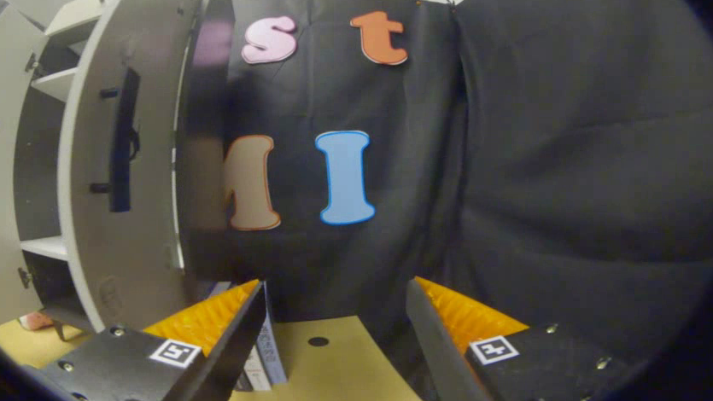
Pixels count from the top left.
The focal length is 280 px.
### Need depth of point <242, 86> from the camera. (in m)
0.757 metres

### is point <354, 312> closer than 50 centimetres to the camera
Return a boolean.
False

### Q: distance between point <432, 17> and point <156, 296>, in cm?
132.8 centimetres

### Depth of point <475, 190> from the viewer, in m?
0.886 metres

